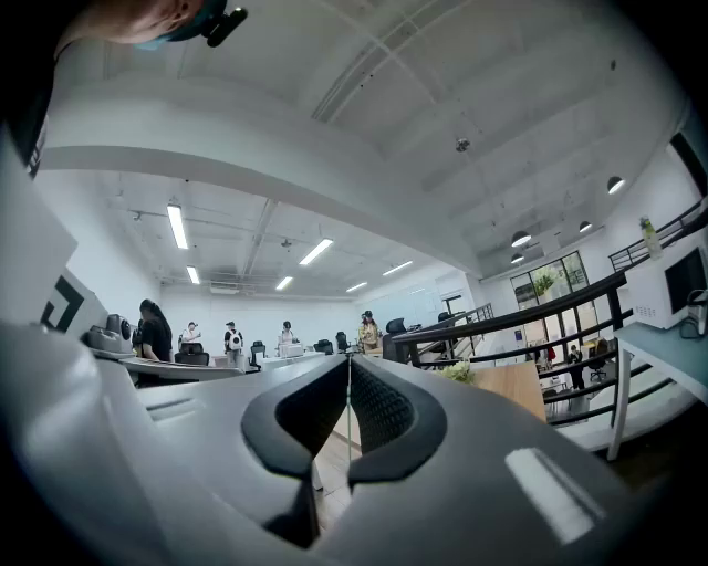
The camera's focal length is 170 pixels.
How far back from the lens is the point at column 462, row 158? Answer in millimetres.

2458 mm

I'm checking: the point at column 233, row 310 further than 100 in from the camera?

yep

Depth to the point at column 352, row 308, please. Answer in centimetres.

733.8 cm

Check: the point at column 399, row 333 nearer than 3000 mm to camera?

yep

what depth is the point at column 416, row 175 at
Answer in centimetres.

286.2 cm

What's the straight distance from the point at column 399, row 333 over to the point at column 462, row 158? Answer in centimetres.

337.9 cm

